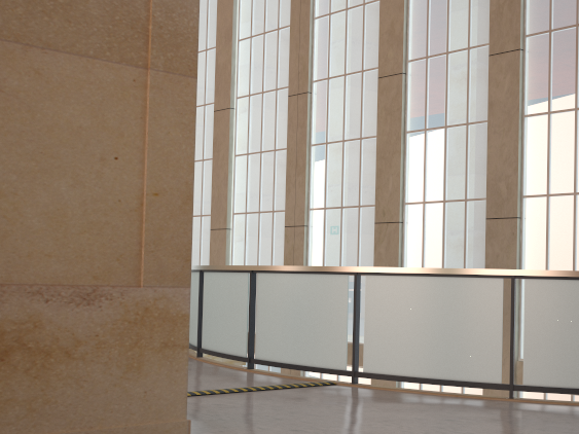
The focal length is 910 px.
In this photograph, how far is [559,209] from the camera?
18086 millimetres

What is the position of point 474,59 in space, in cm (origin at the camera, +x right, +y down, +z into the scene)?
(406, -345, 1997)

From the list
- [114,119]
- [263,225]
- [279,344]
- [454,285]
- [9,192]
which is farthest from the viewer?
[263,225]

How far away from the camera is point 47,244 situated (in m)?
7.99

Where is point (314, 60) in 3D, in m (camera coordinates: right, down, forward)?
(0.65, -4.11, 24.00)

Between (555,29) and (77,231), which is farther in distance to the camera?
(555,29)

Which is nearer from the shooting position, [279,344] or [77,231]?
[77,231]

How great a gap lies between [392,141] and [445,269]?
360 inches

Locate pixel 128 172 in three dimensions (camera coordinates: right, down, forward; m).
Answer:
(-1.51, -0.42, 8.54)

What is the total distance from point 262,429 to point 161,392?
1286mm

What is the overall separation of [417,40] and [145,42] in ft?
44.4

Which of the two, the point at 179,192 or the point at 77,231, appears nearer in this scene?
the point at 77,231

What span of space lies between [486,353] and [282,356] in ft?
11.8

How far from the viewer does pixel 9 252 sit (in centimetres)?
776

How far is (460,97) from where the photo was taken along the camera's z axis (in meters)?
20.2

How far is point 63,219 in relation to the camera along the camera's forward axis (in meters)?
8.09

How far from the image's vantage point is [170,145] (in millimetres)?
8821

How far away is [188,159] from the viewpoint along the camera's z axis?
8.96 meters

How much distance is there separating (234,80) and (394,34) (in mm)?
6380

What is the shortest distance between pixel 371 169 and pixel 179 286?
1379 centimetres

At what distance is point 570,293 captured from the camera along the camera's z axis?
12.1m

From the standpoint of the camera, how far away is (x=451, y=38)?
20499 mm

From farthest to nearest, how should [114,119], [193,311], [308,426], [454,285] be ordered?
[193,311] > [454,285] > [308,426] > [114,119]
